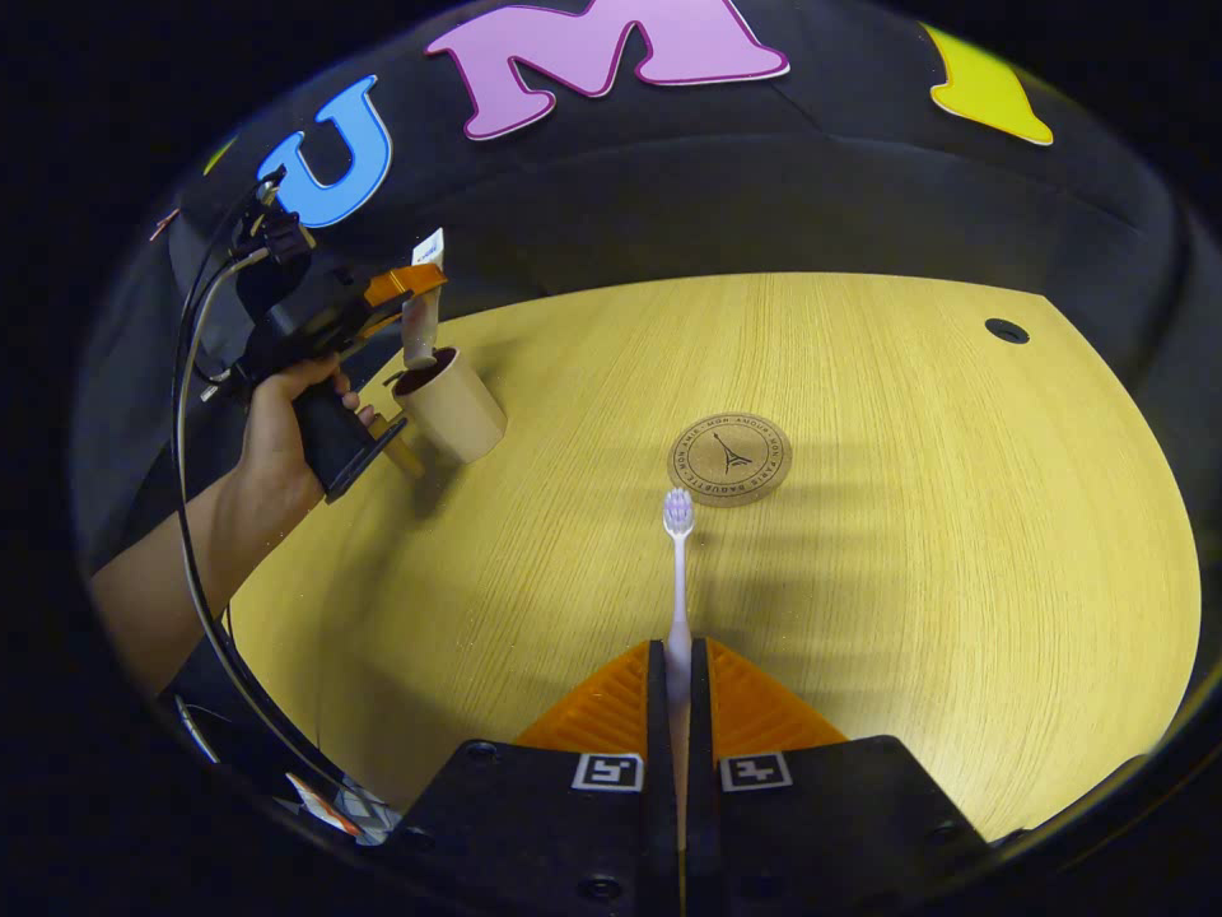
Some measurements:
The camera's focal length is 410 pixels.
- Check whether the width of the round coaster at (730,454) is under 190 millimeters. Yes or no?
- yes
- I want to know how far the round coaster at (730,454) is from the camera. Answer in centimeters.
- Somewhere near 30 centimeters.
